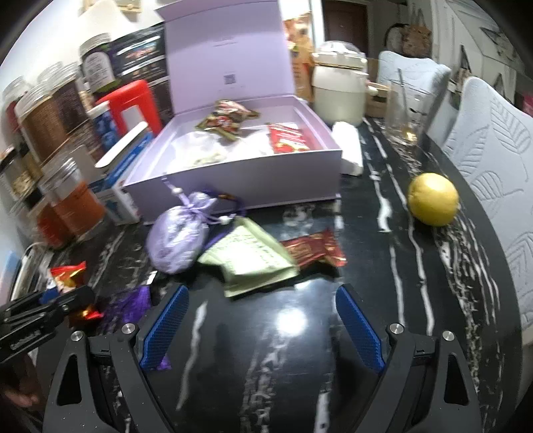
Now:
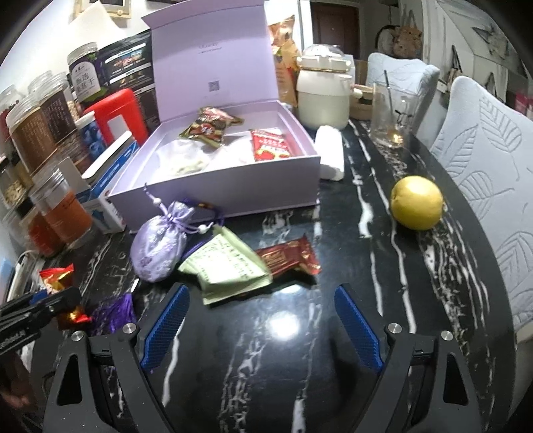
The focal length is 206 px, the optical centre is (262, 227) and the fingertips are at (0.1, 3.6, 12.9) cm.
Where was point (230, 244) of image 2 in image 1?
[253, 236]
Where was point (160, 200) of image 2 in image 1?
[180, 190]
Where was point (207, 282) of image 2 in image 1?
[232, 274]
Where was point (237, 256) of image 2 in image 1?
[261, 247]
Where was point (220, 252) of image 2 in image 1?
[244, 244]
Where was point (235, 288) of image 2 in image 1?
[260, 280]
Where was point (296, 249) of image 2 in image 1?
[320, 242]
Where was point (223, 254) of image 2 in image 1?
[246, 245]
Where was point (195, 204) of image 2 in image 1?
[216, 195]
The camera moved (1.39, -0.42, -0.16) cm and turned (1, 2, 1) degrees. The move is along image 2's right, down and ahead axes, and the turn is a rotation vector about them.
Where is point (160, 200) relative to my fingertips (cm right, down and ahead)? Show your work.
Same point in image 1: (180, 190)
Lens distortion: too large to triangulate
Estimated depth ~ 17.1 cm
Right of the camera ~ -9.4 cm
Down from the camera ~ -2.4 cm
Offset = (right, down, depth) - fingertips = (-9.4, -2.4, 17.1) - (0.1, 3.6, 12.9) = (-9.5, -6.0, 4.2) cm
Between the fingers? no
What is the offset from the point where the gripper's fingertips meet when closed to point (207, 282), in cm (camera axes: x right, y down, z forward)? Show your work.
Same point in image 1: (232, 274)
Lens distortion: too large to triangulate
Estimated depth ~ 13.6 cm
Right of the camera ~ -3.8 cm
Down from the camera ~ 3.9 cm
Offset = (right, down, depth) - fingertips = (-3.8, 3.9, 13.6) - (0.1, 3.6, 12.9) = (-3.9, 0.3, 0.7) cm
Between the fingers? maybe
